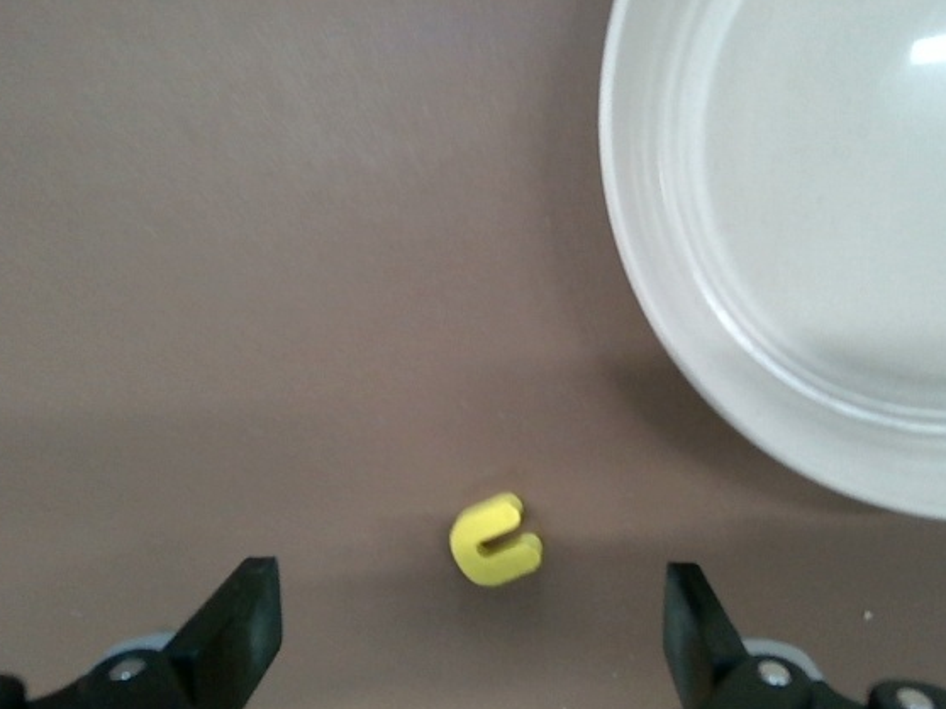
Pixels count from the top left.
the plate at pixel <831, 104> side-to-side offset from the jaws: Right 9cm.
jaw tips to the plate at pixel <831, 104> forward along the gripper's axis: 2cm.
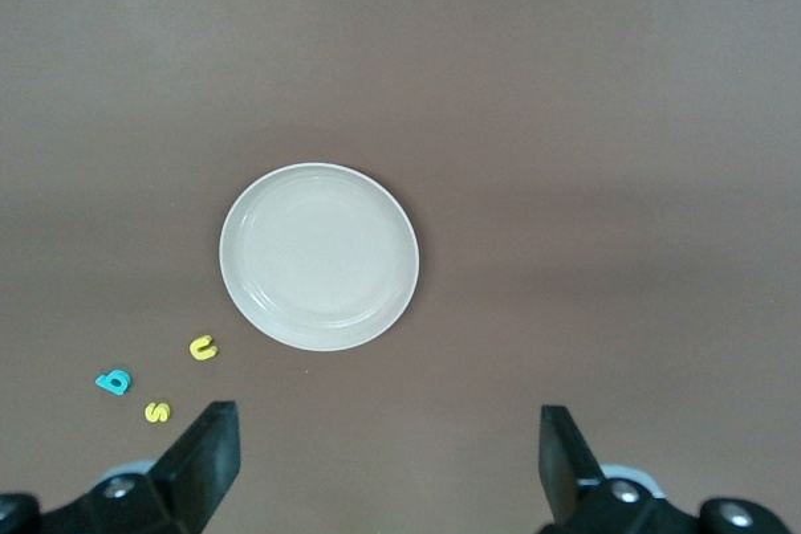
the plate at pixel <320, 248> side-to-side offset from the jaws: Left 10cm.
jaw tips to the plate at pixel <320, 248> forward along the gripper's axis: 37cm.
